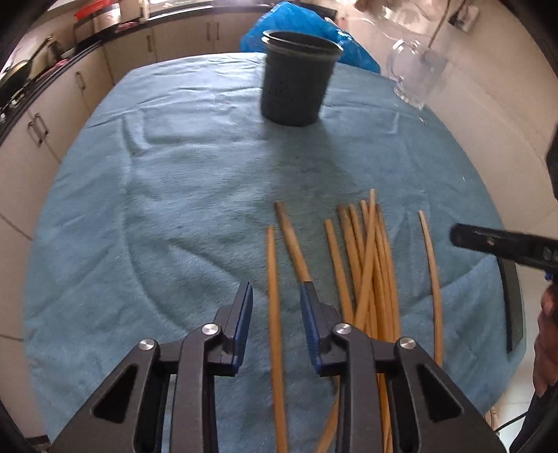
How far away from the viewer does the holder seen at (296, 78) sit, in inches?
Roughly 6.6 in from the viewpoint.
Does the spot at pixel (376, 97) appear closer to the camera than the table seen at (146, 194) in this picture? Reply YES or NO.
NO
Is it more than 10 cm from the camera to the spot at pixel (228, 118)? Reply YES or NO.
YES
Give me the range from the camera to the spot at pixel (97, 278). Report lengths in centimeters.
Around 12.4 cm.
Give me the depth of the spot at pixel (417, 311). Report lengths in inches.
Its depth is about 5.8 in.
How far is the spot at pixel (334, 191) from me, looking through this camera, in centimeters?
About 18.9 cm from the camera.
